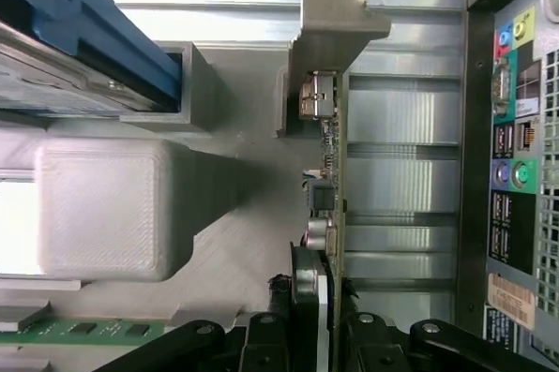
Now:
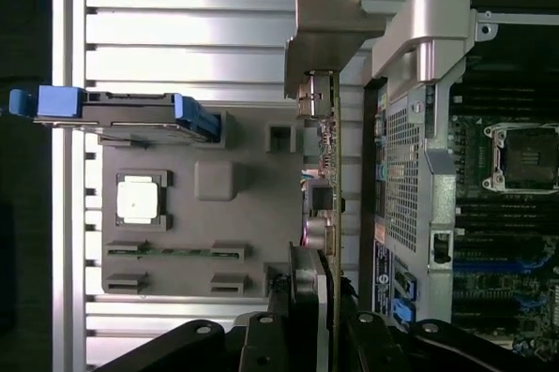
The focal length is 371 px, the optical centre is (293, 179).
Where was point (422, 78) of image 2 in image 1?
out of view
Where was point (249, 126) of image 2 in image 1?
[243, 87]
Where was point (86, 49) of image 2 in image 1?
out of view
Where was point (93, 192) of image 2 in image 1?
out of view
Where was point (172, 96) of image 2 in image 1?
out of view
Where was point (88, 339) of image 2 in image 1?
out of view
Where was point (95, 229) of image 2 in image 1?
out of view
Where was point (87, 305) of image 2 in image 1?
out of view
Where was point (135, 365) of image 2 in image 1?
on the gripper
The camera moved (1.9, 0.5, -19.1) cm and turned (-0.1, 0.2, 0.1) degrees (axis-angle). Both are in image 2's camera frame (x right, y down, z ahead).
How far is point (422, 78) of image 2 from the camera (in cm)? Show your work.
In image 1: out of view, so can't triangulate
Depth by eye ~ 24.8 cm
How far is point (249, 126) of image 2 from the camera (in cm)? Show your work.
In image 1: (243, 87)
Lens distortion: small
Corrected for the turn = (243, 87) rotated by (0.1, -0.2, -0.1) degrees = (241, 86)
Shift in y = 86 - 126 = -40 px
Pixels from centre = 86 - 179 = -93 px
Depth = (focal length * move down - pixels from centre * move ahead) / shift = (371 * 0.5 - (-93) * (-19.1)) / (-40) = (185.5 - 1776.3) / (-40) = -1590.8 / (-40) = 39.8 cm
